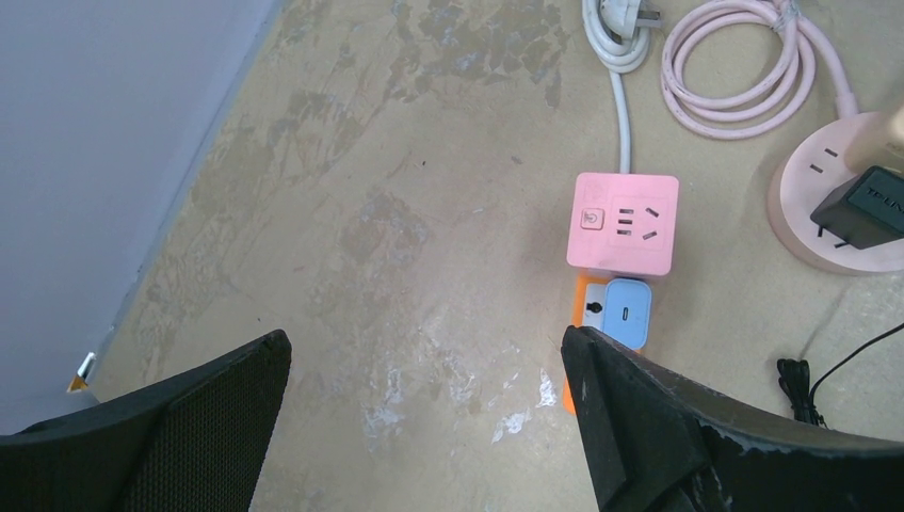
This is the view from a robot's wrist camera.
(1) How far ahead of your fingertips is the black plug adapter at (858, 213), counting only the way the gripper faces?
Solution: Roughly 9.9cm.
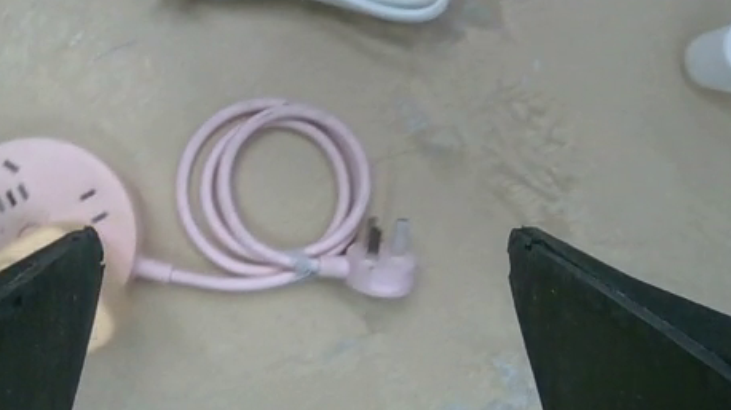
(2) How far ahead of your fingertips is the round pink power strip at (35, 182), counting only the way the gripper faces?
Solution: Roughly 13.1cm.
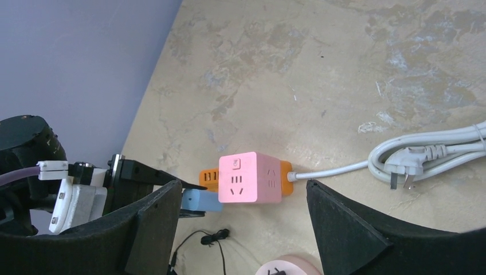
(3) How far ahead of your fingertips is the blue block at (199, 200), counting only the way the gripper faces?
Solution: Roughly 8.3cm.
